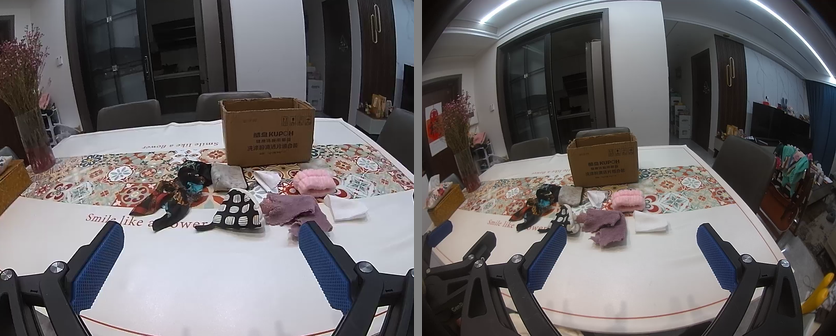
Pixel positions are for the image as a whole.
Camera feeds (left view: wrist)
What distance is the spot at (109, 102) from the camera at (inches)? Answer: 75.0
What distance is the white table at (213, 272) from the camera at (inches)? Answer: 11.6
What distance is the white folded cloth at (346, 207) from the camera at (inches)? Answer: 13.7
What distance is the dark patterned scarf at (168, 200) from the camera at (inches)? Answer: 17.3
What distance is the open cardboard box at (266, 134) from the camera at (inches)? Answer: 19.7
What distance is the grey pouch at (227, 176) from the camera at (inches)? Answer: 19.2
Let me know the depth of the black-and-white spotted cloth at (237, 211). (Unit: inches) Answer: 14.4
Check whether the purple fuzzy cloth at (293, 211) lies at a greater depth than the spot at (328, 19). Answer: no
